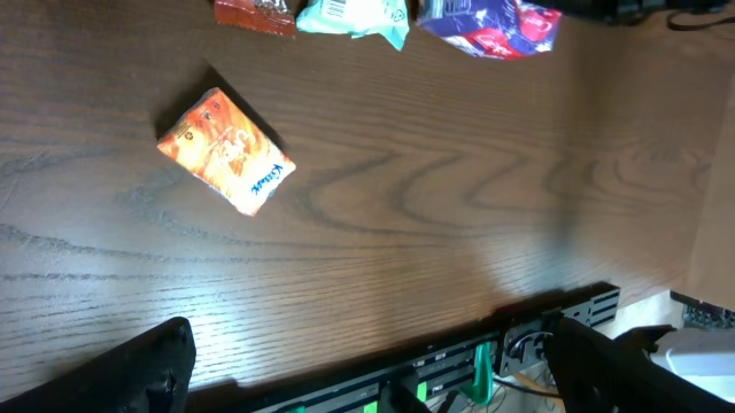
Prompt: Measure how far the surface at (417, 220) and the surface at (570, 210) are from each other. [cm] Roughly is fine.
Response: 28 cm.

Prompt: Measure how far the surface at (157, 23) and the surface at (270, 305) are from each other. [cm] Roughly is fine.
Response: 22 cm.

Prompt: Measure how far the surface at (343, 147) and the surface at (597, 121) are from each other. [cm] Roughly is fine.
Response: 41 cm.

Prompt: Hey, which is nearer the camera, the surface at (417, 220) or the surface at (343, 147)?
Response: The surface at (343, 147).

